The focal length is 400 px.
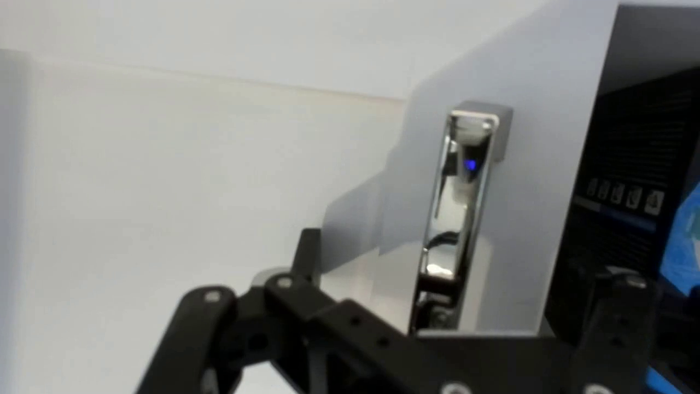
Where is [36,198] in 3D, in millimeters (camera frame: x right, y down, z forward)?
(-183, 0, 232)

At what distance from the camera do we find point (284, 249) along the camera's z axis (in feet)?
0.56

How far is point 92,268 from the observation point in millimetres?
220

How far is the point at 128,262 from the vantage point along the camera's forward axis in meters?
0.21

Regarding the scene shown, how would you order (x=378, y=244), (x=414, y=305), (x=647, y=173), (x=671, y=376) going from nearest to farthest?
1. (x=414, y=305)
2. (x=378, y=244)
3. (x=671, y=376)
4. (x=647, y=173)

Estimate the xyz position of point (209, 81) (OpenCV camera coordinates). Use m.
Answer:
(-0.065, -0.052, 0.181)

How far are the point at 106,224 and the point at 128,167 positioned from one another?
35mm

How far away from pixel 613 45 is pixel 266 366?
7.87 inches

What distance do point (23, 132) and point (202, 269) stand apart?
0.15 metres

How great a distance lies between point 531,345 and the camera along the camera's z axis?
0.09 meters

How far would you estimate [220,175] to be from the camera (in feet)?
0.60

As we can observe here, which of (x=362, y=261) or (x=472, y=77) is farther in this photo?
(x=362, y=261)

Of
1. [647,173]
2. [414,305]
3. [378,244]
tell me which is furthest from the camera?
[647,173]

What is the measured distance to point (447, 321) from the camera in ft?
0.36

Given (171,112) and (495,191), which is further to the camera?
(171,112)

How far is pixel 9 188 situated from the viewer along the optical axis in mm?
243

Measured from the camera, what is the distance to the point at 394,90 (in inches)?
5.73

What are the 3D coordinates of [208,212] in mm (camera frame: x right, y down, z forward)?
(-67, 7, 187)

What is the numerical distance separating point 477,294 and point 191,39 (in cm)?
16.3

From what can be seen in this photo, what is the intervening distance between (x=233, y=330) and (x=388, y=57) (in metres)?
0.10

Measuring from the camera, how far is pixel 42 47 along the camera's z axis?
226mm

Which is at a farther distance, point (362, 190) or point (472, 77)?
point (362, 190)

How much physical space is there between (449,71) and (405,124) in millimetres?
23
